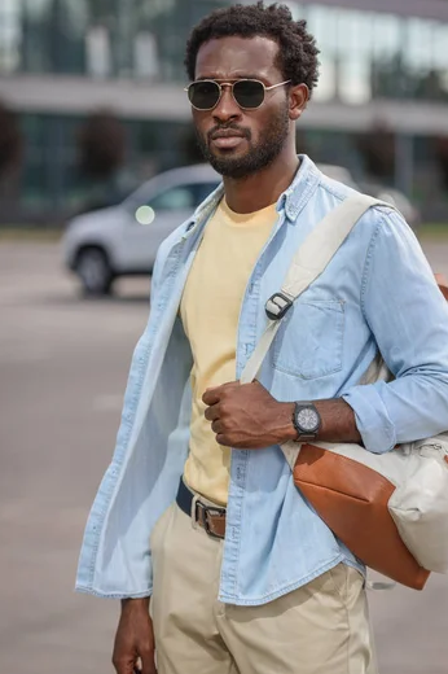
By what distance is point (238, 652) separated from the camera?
2759mm

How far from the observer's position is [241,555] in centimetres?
271

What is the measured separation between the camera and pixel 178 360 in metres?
3.06

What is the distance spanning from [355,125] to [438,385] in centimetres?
6052

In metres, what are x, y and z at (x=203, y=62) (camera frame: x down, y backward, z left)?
(-0.57, -2.85, 0.04)

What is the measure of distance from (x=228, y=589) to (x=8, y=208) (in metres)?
50.5

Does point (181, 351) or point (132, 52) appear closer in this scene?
point (181, 351)

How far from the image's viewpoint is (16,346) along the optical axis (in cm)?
1531

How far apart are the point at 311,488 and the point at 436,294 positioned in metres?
0.45

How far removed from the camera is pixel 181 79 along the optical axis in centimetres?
5643

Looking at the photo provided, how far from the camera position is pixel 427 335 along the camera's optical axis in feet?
8.71

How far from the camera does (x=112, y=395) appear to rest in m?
11.7

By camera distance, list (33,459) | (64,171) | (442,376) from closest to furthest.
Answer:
1. (442,376)
2. (33,459)
3. (64,171)

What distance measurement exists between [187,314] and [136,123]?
52973 mm

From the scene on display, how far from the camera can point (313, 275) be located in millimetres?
2672

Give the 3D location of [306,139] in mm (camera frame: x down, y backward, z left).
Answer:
(-8411, -58716, -3502)

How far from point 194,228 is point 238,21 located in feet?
1.50

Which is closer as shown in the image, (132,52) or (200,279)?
(200,279)

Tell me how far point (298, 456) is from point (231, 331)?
0.31 metres

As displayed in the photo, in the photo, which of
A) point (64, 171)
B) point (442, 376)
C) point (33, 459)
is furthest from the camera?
point (64, 171)

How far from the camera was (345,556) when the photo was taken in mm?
2676

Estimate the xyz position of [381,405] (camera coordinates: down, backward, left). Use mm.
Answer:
(129, -2626, -299)

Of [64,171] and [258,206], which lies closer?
[258,206]
